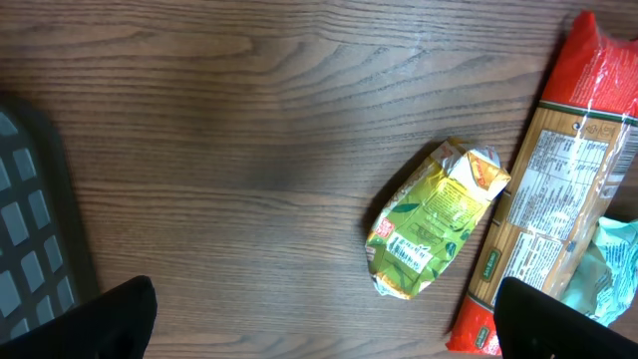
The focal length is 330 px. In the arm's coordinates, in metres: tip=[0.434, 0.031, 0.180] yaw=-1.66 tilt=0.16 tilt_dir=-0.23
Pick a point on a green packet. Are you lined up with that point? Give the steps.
Green packet: at (433, 212)
Spot straight below the gripper: (315, 154)
Error right in the image ≈ 0.088 m
Error up in the image ≈ -0.035 m
Image right, in the arm's axes = (cos(yaw), sin(yaw)) = (cos(-1.66), sin(-1.66)) = (-0.089, -0.996)
Image up, in the arm's axes = (-sin(yaw), cos(yaw)) = (0.996, -0.089)
Move = error right · image right + error up · image up = 0.088 · (-0.089, -0.996) + (-0.035) · (0.996, -0.089) = (-0.043, -0.085) m
Target = tip + move = (0.434, 0.031) + (-0.043, -0.085) = (0.391, -0.054) m
Distance to move = √((-0.043)² + (-0.085)²) = 0.095 m
Lined up (within 0.02 m)? 0.095 ≥ 0.02, so no
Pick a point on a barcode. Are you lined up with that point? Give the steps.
Barcode: at (413, 254)
Spot straight below the gripper: (315, 154)
Error right in the image ≈ 0.079 m
Error up in the image ≈ -0.074 m
Image right, in the arm's axes = (cos(yaw), sin(yaw)) = (cos(-1.66), sin(-1.66)) = (-0.089, -0.996)
Image up, in the arm's axes = (-sin(yaw), cos(yaw)) = (0.996, -0.089)
Move = error right · image right + error up · image up = 0.079 · (-0.089, -0.996) + (-0.074) · (0.996, -0.089) = (-0.081, -0.072) m
Target = tip + move = (0.434, 0.031) + (-0.081, -0.072) = (0.353, -0.041) m
Distance to move = √((-0.081)² + (-0.072)²) = 0.108 m
Lined up (within 0.02 m)? 0.108 ≥ 0.02, so no
